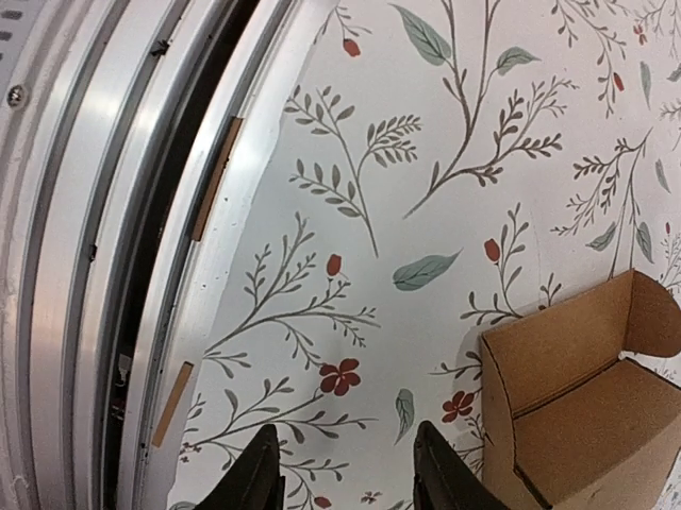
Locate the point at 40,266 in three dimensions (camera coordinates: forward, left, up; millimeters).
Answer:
(122, 132, -6)

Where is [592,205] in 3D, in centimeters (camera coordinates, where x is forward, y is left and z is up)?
(15.7, -13.0, 2.5)

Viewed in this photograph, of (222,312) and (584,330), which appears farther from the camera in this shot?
(584,330)

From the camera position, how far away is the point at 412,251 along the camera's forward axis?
14.6cm

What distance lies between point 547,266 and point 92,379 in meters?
0.223

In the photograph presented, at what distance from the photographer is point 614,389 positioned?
0.152 m

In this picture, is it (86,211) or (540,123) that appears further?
(540,123)

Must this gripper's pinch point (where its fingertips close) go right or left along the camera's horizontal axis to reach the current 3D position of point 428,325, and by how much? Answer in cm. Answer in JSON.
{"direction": "right", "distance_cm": 3.6}

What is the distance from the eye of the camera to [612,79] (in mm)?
149

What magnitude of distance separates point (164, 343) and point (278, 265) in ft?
0.213

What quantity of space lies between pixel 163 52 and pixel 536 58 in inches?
6.61

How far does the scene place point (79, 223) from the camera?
12.3 centimetres

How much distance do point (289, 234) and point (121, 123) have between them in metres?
0.083

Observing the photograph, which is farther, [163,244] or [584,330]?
[584,330]

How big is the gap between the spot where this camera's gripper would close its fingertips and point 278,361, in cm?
5.9

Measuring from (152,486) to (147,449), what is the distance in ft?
0.074

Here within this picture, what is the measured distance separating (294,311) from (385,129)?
8.1 cm

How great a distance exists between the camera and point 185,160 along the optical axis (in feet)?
0.438

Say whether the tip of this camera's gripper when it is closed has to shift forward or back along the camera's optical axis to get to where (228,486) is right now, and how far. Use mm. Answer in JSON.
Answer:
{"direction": "back", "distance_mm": 31}

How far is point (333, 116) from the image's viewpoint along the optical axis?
0.133 m

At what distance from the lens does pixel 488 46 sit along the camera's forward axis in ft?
0.448

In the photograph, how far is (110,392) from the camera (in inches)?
5.69

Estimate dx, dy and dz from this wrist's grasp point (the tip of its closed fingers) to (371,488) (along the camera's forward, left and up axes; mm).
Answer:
(70, -15, -71)

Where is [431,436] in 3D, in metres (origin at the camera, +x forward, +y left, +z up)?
(0.081, -0.022, -0.046)

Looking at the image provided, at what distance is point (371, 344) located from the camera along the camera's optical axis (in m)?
0.149
